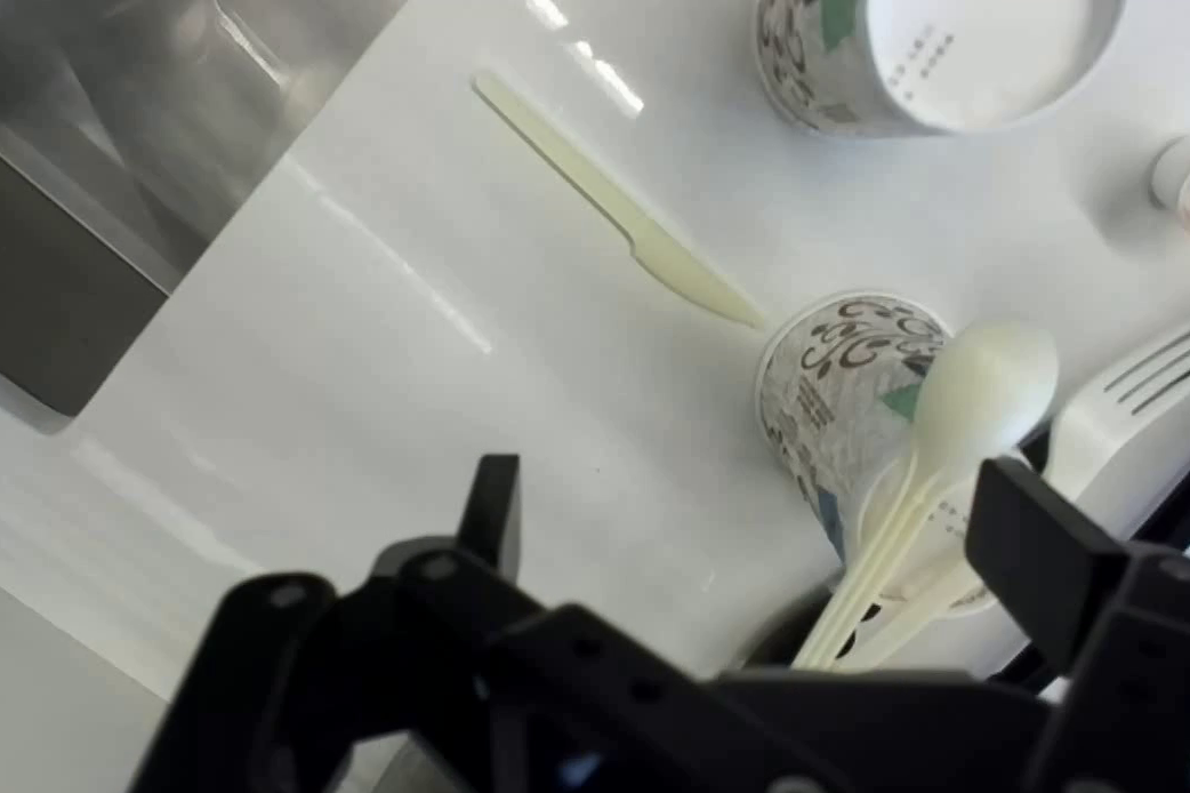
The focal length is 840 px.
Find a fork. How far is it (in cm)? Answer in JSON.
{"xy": [1142, 386], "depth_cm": 24.0}
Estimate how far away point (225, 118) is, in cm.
33.0
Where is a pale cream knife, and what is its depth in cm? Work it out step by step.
Pixel: (659, 253)
Edge pixels: (474, 85), (739, 322)
Apparent size = sqrt((739 - 474)^2 + (322 - 85)^2) = 356 px
Real size: about 14.1 cm
Depth = focal length * real size / apparent size = 840 * 14.1 / 356 = 33.3 cm
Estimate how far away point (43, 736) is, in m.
0.47
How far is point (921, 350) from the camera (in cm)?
29.5
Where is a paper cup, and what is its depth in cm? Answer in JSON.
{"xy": [878, 66], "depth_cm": 20.6}
